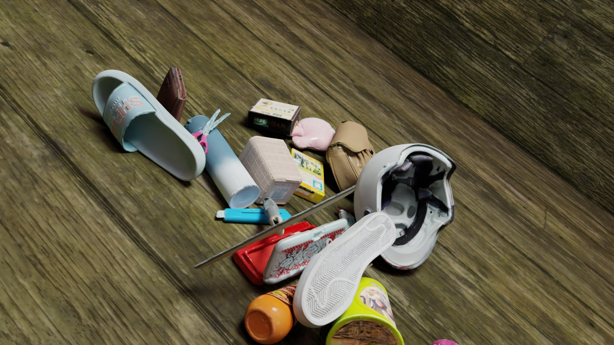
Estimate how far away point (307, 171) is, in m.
0.98
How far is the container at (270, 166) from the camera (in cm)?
88.0
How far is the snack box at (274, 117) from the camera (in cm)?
108.8
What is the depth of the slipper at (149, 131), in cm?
76.6
